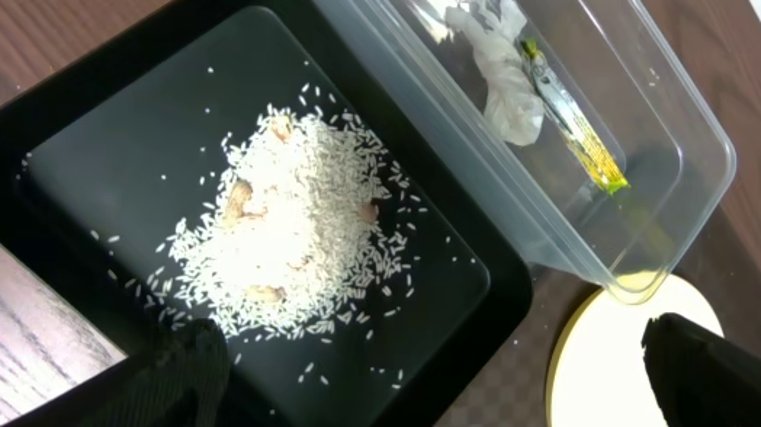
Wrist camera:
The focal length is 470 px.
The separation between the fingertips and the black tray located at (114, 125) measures 24.5 centimeters.
